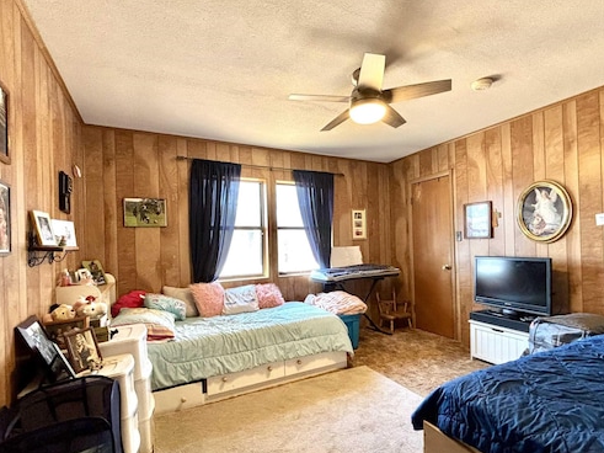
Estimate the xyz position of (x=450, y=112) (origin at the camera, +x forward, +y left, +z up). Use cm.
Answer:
(321, -150, 113)

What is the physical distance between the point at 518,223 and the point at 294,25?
2945mm

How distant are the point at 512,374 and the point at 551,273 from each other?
6.76 ft

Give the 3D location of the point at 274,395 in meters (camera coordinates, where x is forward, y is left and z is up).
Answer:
(2.79, 0.23, -1.49)

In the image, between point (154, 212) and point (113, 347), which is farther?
point (154, 212)

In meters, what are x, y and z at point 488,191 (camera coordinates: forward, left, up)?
(3.64, -2.17, 0.40)

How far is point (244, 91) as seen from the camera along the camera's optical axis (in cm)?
279

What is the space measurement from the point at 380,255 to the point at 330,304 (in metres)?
1.60

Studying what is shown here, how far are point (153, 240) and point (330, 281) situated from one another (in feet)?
7.17

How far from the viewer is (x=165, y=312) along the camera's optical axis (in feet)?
10.5

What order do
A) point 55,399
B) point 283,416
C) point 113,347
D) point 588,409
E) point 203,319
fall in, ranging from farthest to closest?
point 203,319 > point 283,416 > point 113,347 > point 55,399 > point 588,409

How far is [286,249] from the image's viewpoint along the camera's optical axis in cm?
454

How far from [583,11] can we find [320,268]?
11.7ft

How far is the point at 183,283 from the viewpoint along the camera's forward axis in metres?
3.87

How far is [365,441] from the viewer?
2.08 meters

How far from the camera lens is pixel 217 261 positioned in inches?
157

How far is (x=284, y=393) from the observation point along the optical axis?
2.82m

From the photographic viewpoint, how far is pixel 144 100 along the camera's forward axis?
9.77 feet

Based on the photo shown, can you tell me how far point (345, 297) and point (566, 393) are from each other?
279 centimetres

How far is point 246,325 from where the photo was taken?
3.04 m

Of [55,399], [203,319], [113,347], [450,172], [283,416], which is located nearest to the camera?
[55,399]

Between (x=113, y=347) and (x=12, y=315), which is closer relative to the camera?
(x=12, y=315)

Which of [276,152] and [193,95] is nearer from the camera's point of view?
[193,95]
